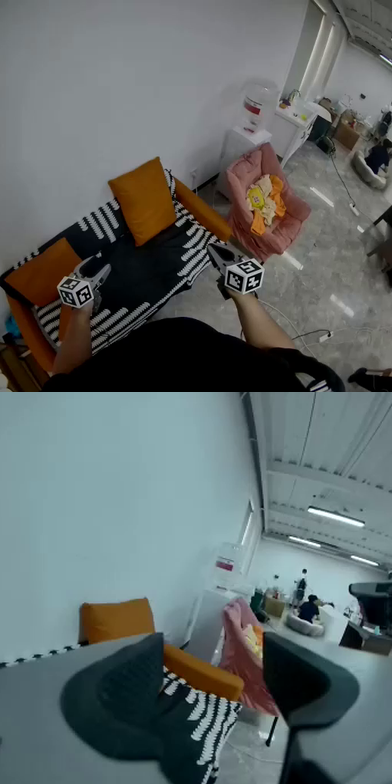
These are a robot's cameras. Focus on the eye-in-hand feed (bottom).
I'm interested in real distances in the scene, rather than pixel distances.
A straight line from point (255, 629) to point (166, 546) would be 1015 mm long.
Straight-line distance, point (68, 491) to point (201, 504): 936 mm.
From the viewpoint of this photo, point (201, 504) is 1165 mm away.
